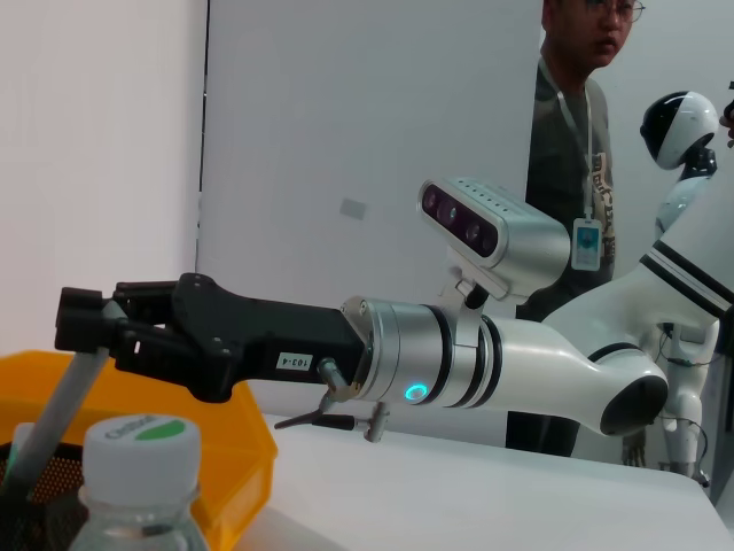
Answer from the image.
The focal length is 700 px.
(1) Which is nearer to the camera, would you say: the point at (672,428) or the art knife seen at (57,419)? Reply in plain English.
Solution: The art knife seen at (57,419), by the look of it.
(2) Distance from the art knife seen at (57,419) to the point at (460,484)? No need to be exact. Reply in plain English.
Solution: Somewhere around 42 cm.
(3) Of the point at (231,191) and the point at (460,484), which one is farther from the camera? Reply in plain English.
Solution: The point at (231,191), I'd say.
